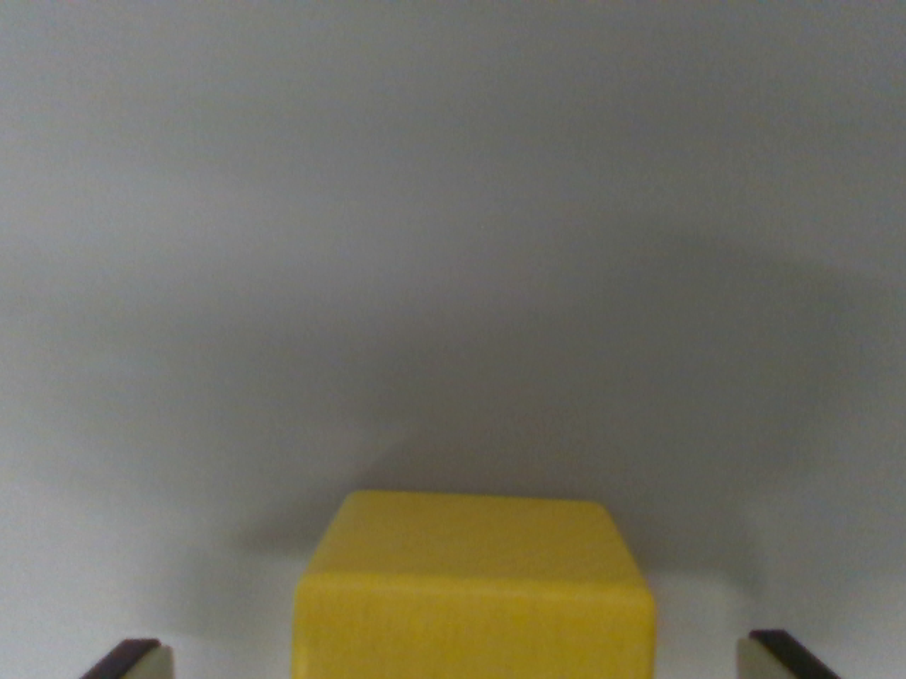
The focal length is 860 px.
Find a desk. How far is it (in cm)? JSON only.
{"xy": [453, 212], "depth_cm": 13.9}
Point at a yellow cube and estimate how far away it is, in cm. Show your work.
Position in the image: (474, 587)
Opposite edges: (297, 584), (646, 584)
Apparent size = 646 - 297 = 349 px
Real size ~ 4.2 cm
Distance = focal length * real size / apparent size = 860 * 4.2 / 349 = 10.3 cm
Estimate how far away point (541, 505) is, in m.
0.140
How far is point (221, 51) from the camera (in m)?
0.137
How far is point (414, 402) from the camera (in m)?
0.143
